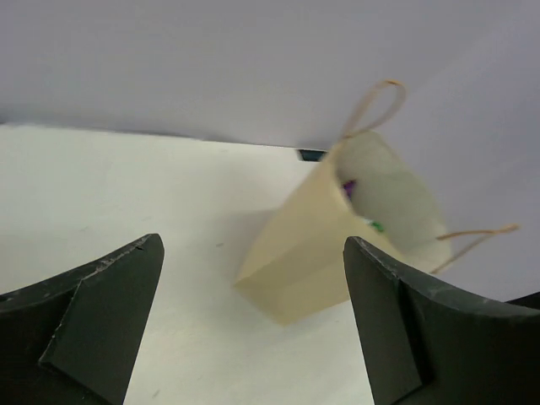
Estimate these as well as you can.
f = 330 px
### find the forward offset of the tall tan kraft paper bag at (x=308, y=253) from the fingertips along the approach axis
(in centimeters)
Estimated 15.0 centimeters.

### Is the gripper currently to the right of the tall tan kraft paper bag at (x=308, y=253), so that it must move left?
no

